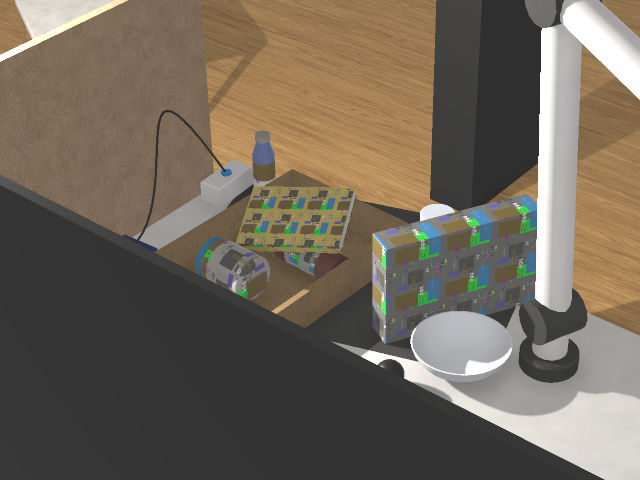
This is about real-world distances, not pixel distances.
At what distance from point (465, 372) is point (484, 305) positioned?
168 mm

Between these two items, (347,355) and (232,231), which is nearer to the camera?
(347,355)

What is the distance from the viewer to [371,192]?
4355 mm

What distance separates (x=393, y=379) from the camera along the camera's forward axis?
1793 millimetres

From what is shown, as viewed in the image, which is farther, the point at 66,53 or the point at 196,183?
the point at 196,183

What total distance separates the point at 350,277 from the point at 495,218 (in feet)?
1.00

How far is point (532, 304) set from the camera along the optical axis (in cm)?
232.3

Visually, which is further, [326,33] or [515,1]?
[326,33]

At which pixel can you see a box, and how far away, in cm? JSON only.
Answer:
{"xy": [454, 265], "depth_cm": 243.6}

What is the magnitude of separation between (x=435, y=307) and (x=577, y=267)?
163.1 cm

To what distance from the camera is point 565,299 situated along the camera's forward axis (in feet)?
7.58

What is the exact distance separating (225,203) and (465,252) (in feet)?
2.02

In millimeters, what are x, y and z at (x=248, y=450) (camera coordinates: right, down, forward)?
(-107, 314, 2080)

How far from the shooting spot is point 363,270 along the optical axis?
2.59 metres

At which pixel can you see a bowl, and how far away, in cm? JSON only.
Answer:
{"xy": [461, 345], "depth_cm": 245.9}

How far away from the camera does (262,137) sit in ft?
9.13

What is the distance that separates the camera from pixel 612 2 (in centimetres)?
542.8

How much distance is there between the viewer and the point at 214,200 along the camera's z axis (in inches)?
111.76

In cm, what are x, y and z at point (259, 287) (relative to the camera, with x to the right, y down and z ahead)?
(-11.2, 8.8, 257.4)
